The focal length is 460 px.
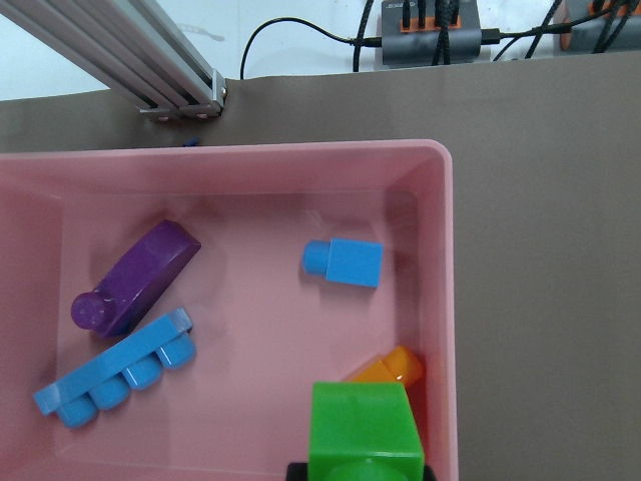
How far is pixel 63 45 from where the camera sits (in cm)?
27.1

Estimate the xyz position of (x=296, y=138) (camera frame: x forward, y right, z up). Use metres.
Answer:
(0.378, -0.020, 0.082)

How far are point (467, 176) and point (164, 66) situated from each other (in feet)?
0.757

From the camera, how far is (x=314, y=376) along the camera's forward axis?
1.178 ft

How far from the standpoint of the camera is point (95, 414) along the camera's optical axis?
15.00 inches

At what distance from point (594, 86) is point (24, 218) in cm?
45.1

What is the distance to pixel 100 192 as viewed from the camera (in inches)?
15.27

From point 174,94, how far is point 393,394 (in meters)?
0.282

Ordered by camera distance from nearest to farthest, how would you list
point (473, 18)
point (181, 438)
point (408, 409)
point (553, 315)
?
point (408, 409), point (553, 315), point (181, 438), point (473, 18)

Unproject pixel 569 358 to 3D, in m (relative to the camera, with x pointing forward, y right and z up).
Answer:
(0.337, 0.181, -0.087)

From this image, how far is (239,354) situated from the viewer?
368 mm

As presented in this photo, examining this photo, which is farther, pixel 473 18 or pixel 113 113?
pixel 473 18

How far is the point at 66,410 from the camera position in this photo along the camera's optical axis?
1.170 feet

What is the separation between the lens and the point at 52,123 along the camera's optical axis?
41.1 centimetres

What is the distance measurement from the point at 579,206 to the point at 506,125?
82mm

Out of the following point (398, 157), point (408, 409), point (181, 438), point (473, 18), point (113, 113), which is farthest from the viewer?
point (473, 18)

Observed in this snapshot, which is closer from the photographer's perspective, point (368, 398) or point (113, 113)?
point (368, 398)

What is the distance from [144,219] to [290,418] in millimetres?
202

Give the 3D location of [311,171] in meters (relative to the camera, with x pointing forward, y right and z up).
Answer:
(0.318, -0.007, 0.046)

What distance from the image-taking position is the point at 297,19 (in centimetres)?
49.4

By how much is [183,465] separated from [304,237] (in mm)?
205

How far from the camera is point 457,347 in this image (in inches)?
13.70
